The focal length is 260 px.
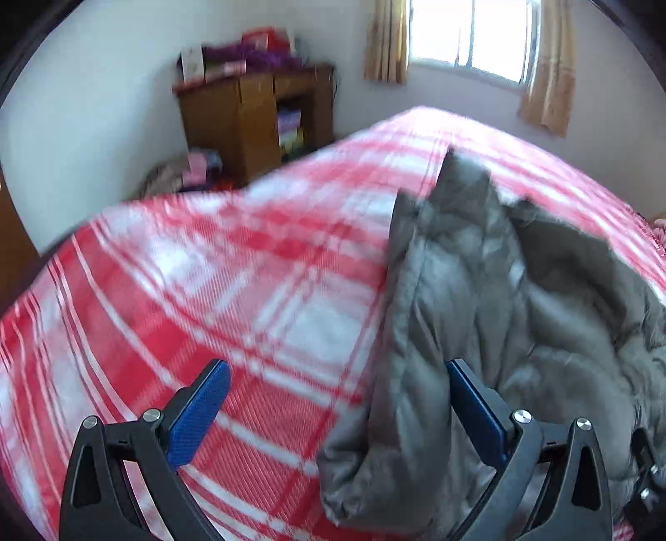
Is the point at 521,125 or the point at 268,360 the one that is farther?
the point at 521,125

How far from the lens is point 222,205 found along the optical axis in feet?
0.953

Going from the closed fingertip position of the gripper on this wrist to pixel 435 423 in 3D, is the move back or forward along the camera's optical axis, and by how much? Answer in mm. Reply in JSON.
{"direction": "back", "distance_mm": 37}

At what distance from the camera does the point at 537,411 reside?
0.330 feet

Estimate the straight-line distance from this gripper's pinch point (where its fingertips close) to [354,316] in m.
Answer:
0.048

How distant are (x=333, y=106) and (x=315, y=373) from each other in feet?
7.530

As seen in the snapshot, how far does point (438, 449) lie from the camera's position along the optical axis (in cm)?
8.8

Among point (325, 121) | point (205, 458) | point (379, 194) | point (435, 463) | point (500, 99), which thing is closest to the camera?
point (435, 463)

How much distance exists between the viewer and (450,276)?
5.70 inches

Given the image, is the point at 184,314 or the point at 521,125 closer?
the point at 184,314

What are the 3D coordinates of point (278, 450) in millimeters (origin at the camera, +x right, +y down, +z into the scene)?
(-30, 87, 115)

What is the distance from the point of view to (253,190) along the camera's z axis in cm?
31.2

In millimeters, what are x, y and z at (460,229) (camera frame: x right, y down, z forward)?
(95, -43, 174)

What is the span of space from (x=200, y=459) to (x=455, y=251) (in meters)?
0.206

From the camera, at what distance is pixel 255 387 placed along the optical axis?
138 millimetres

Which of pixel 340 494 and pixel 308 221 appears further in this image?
pixel 308 221

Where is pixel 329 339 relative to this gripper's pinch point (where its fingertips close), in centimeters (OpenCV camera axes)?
(-0.3, -0.1, 3.1)

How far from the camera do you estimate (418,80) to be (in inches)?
54.19

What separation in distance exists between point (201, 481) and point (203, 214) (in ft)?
0.917

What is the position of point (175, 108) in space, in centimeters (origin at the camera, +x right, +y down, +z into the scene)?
(-99.3, -111.0, 106.9)

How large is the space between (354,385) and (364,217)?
0.575 ft

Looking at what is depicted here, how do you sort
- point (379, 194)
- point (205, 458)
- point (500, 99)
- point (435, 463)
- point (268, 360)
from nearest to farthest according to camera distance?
point (435, 463) < point (205, 458) < point (268, 360) < point (379, 194) < point (500, 99)

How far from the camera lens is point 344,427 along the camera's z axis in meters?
0.121

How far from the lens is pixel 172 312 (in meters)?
0.164

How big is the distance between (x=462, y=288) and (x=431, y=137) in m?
0.554

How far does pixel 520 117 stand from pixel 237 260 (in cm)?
213.1

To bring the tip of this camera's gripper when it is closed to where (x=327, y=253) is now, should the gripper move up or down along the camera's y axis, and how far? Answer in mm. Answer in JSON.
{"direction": "up", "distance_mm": 63}
